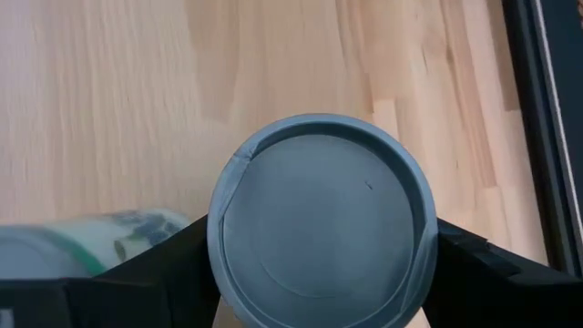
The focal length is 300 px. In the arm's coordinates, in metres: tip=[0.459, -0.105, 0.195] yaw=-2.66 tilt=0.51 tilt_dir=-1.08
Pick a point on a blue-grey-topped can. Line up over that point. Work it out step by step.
Blue-grey-topped can: pixel (322, 231)
Where the gripper would land: (318, 216)
Offset right in the picture ≈ 0.000 m
Offset up in the picture ≈ -0.006 m
Picture right, in the arm's axes = (cos(yaw), sin(yaw)) = (cos(-2.66), sin(-2.66)) = (-0.886, -0.463)
Picture up, in the arm's axes = (-sin(yaw), cos(yaw)) = (0.463, -0.886)
Move = offset right × picture right + offset up × picture up = 0.000 × (-0.886, -0.463) + (-0.006) × (0.463, -0.886) = (-0.003, 0.005) m
Goal = tip + move = (0.459, -0.105) + (-0.003, 0.005) = (0.456, -0.100) m
Distance to move = √((-0.003)² + 0.005²) = 0.006 m
Already lined up (within 0.02 m)? 0.006 < 0.02, so yes
